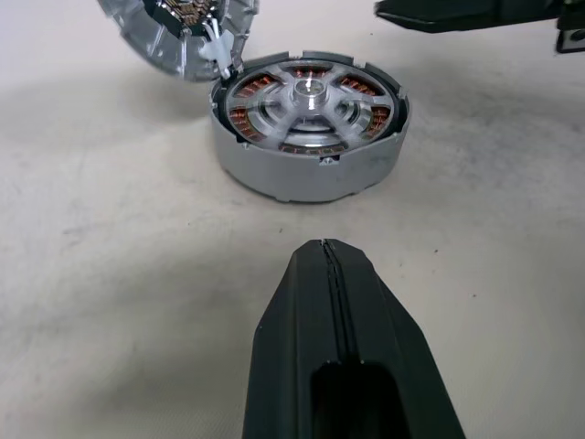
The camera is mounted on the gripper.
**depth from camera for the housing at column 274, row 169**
150 mm.

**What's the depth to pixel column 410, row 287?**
I'd estimate 136 mm.

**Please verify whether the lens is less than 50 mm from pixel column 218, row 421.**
no

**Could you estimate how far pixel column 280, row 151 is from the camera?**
Somewhere near 149 mm.

